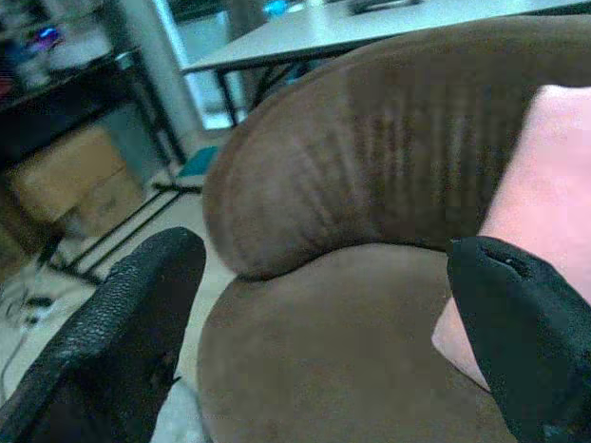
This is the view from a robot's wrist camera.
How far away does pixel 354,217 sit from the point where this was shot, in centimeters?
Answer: Seen from the camera, pixel 354,217 lies at a depth of 74.8 centimeters.
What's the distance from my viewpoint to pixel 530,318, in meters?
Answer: The range from the camera to pixel 530,318 is 0.069 meters.
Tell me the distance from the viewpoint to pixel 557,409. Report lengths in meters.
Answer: Pixel 557,409 lies at roughly 0.066 meters from the camera.
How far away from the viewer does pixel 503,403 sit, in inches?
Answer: Seen from the camera, pixel 503,403 lies at a depth of 3.2 inches.
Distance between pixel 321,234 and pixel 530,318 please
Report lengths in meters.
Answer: Pixel 321,234 and pixel 530,318 sit about 0.689 meters from each other.
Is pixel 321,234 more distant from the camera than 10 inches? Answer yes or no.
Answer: Yes
